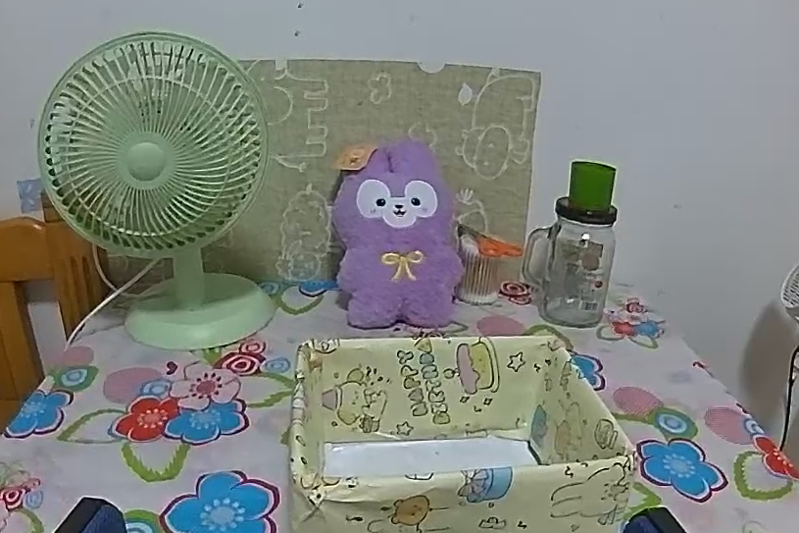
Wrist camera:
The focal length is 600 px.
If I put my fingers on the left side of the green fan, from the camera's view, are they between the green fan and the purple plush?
no

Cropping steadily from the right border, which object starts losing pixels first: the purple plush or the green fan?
the purple plush

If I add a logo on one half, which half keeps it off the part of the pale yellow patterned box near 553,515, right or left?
left

